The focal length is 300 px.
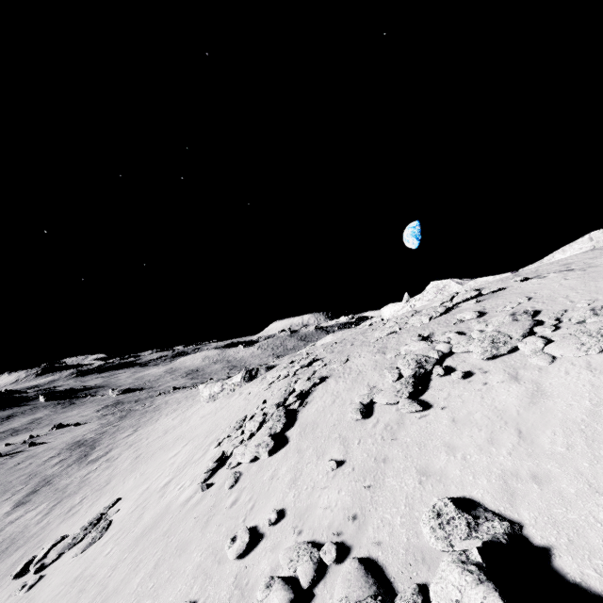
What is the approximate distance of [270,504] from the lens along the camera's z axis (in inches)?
427

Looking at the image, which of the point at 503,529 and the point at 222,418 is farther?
the point at 222,418

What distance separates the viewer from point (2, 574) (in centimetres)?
1702

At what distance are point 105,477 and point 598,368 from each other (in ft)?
111

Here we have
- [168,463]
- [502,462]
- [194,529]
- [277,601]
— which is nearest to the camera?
[277,601]

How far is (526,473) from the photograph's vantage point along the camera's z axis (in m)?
7.52

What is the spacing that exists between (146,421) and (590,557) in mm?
49476

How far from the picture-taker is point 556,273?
55.0ft

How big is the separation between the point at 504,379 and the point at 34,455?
181ft

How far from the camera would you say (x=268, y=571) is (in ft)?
27.8

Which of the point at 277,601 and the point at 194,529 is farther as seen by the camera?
the point at 194,529

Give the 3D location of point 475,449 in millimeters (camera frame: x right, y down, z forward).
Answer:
(5058, 4318, 8773)

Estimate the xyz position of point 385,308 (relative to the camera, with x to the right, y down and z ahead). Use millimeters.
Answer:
(9553, 801, 34156)

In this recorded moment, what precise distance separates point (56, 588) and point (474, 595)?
1782cm

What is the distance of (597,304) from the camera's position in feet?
38.7

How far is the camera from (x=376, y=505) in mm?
8703

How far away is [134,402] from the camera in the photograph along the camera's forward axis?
77938 mm

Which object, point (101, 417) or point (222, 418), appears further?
point (101, 417)

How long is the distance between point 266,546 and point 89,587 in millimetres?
8982

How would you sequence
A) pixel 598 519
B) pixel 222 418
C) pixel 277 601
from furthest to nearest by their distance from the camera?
pixel 222 418 → pixel 277 601 → pixel 598 519

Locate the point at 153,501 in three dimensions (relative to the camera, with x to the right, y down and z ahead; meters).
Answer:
(-8.17, 11.02, 16.59)

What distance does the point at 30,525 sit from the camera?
73.2 feet

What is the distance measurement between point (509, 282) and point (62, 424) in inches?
3093
